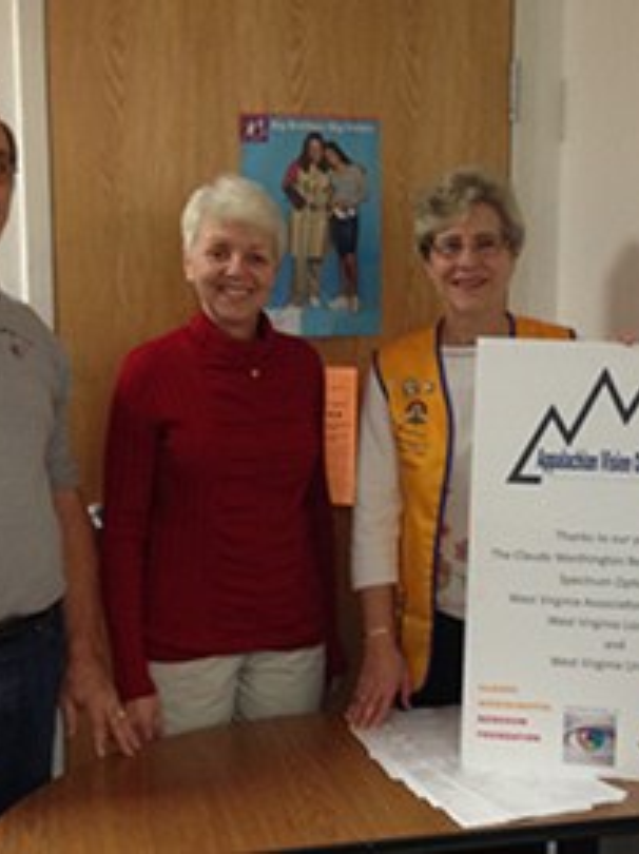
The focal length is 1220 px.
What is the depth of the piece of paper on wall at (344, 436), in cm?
255.2
